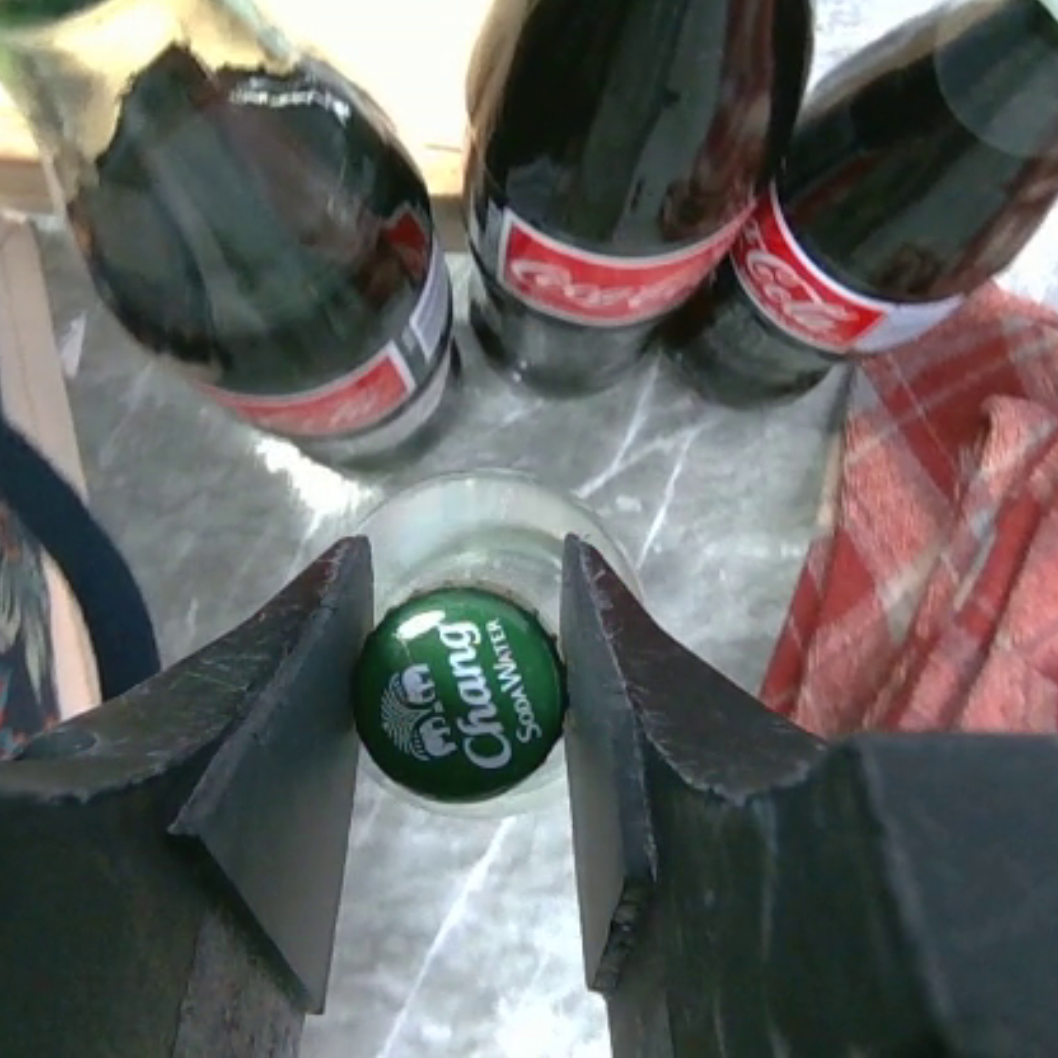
- To avoid crossing, the arm entering from the image's right edge should take which object, the soda bottle located at column 934, row 148 or the green cap located at column 461, row 682?
- The soda bottle.
- From the camera's view, which side of the soda bottle located at column 934, row 148 faces away from the green cap located at column 461, row 682, left or right, so a sideways reach there won't hit the green cap located at column 461, row 682?
- Right.
